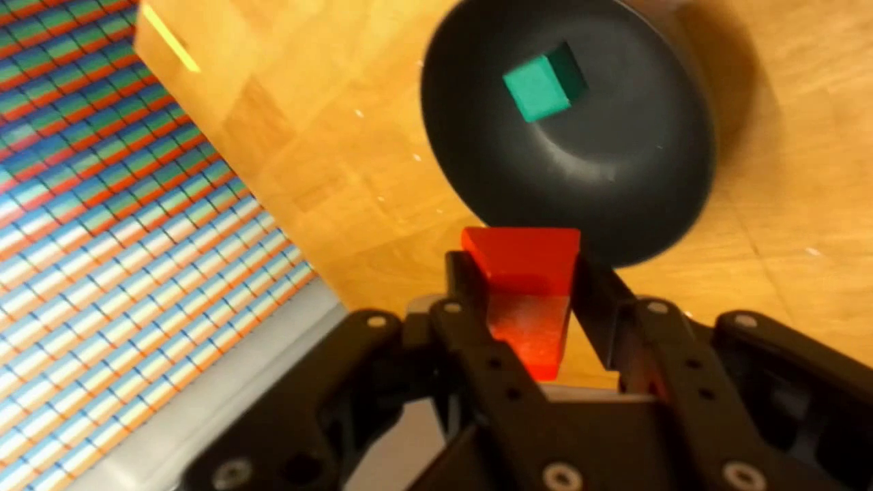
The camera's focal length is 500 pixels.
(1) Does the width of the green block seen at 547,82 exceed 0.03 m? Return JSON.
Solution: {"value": true}
